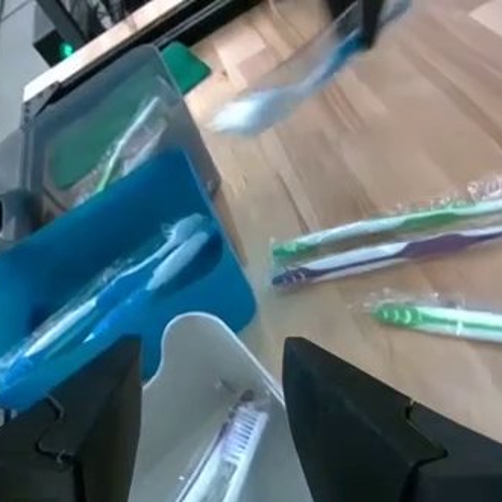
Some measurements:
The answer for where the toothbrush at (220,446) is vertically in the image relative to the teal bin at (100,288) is down.
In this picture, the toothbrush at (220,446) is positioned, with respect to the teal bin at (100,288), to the right.
